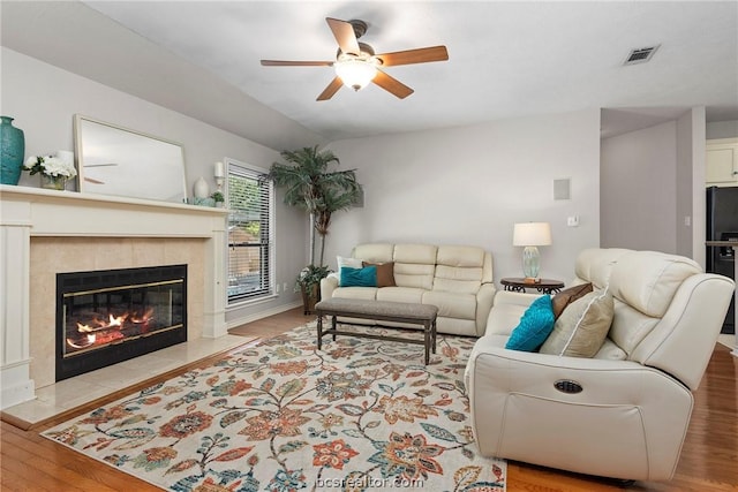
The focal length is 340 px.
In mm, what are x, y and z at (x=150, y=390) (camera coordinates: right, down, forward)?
(-1556, 1026, 2449)

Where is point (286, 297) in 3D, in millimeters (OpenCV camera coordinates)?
(-1282, 807, 5348)

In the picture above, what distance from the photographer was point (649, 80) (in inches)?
132

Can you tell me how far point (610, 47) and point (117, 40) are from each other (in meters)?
3.79

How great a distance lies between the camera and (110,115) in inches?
118

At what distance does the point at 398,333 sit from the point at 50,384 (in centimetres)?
298

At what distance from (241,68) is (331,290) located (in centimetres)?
263

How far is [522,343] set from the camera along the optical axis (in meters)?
1.74

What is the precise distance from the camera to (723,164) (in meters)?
4.31

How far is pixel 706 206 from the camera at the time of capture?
4.12 metres

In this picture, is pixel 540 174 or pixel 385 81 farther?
pixel 540 174

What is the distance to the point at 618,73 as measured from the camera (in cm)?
321

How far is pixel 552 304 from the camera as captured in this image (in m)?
2.04

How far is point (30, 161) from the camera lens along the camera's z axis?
7.75ft

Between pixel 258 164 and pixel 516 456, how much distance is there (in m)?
4.45

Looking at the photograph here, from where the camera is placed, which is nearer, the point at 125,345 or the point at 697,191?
the point at 125,345

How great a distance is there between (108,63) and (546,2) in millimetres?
3229

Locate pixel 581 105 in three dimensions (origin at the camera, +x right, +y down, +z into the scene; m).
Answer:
(2.49, -1.65, 4.03)

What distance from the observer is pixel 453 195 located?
4.87 meters

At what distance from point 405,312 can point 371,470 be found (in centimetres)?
153

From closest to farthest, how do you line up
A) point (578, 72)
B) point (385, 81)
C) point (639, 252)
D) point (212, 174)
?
point (639, 252) < point (385, 81) < point (578, 72) < point (212, 174)

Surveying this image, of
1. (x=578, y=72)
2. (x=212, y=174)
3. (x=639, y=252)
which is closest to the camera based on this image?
(x=639, y=252)
